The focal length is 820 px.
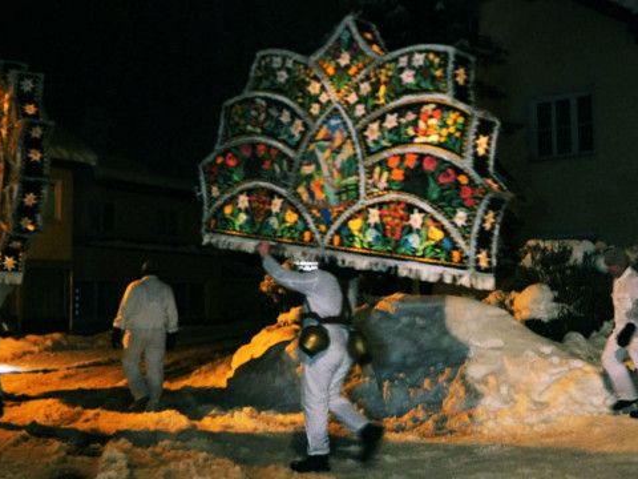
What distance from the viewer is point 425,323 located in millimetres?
10055

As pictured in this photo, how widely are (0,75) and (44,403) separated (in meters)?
4.40

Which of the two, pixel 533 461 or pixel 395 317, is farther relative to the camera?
pixel 395 317

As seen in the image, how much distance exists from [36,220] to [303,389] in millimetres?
4261

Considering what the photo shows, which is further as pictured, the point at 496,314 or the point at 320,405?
the point at 496,314

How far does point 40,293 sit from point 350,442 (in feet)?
68.7

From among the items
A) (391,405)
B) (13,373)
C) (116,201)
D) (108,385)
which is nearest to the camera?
(391,405)

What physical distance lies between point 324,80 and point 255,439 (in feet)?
11.6

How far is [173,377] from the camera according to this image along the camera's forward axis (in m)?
14.4

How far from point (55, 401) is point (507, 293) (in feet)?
24.4

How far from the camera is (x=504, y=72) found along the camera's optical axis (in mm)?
17500

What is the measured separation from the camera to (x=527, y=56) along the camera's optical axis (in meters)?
17.2

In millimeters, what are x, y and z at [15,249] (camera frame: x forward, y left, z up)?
(9445, 3516, -115)

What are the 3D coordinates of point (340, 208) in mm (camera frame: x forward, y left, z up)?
(7316, -197, 280)

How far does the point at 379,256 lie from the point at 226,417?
3023 millimetres

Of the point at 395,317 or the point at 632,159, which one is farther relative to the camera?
the point at 632,159

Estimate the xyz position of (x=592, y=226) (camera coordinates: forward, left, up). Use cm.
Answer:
(1617, -541, 25)

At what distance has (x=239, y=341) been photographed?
22438mm

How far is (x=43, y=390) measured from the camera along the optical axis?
12.9 meters

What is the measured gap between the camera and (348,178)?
7312 millimetres

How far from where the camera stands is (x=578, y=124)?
16.6 metres

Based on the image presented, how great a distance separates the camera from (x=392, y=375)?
949 centimetres

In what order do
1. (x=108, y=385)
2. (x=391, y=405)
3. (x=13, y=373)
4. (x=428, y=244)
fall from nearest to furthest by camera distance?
(x=428, y=244) < (x=391, y=405) < (x=108, y=385) < (x=13, y=373)
